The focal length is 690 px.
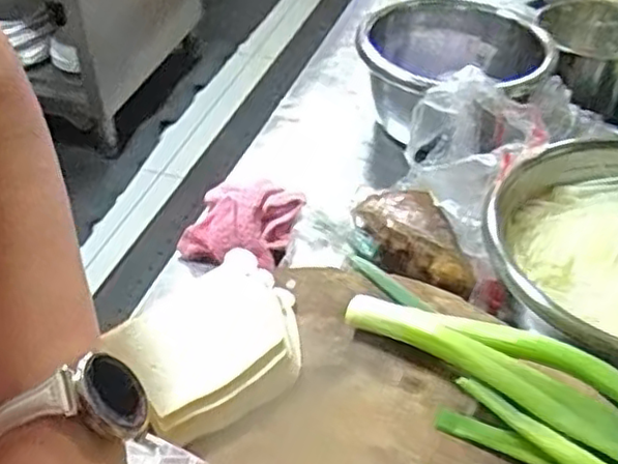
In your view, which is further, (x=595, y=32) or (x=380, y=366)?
(x=595, y=32)

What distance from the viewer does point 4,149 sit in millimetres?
321

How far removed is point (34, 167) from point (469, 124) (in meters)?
0.405

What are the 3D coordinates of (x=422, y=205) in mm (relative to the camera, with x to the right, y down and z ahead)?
(100, -21, 623)

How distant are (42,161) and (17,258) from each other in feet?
0.168

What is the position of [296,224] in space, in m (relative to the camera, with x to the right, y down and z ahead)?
(-0.011, -0.005, 0.618)

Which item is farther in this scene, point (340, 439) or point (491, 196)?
point (491, 196)

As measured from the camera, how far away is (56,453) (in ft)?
0.870

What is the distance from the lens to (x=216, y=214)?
2.182 feet

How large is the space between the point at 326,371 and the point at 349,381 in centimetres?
1.7

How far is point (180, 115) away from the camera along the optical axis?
236.2 cm

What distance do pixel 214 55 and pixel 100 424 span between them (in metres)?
2.468

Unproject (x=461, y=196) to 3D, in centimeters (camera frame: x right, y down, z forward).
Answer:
(13.6, -2.9, 63.3)

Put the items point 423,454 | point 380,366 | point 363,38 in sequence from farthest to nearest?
point 363,38 > point 380,366 > point 423,454

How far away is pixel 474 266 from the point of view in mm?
588

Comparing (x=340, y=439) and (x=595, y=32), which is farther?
(x=595, y=32)

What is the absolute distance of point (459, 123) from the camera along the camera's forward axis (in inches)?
24.38

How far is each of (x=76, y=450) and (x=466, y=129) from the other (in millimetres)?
463

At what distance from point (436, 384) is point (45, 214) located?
25.1 centimetres

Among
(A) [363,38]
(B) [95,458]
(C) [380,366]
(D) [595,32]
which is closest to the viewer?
(B) [95,458]

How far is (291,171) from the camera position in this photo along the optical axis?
86.0cm

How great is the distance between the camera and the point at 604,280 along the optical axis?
0.550m

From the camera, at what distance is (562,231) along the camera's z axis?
1.988ft
